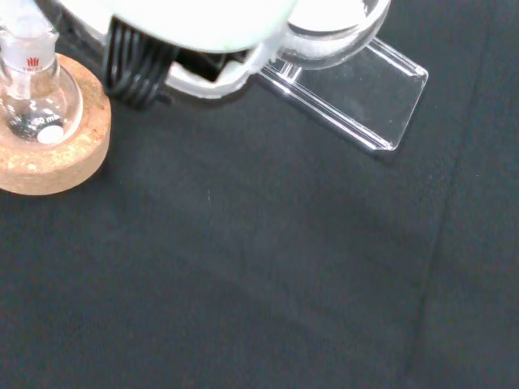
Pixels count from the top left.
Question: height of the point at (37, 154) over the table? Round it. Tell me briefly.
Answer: It's 3 centimeters up.

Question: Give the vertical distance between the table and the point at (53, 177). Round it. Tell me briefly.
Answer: It's 2 centimeters up.

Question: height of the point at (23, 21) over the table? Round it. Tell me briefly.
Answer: It's 10 centimeters up.

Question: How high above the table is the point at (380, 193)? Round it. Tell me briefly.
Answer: Its height is 0 centimeters.

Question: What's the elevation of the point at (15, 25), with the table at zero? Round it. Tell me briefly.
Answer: It's 10 centimeters up.

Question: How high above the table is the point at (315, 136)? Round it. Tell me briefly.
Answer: It's 0 centimeters up.

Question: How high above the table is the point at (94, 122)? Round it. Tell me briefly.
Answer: It's 3 centimeters up.

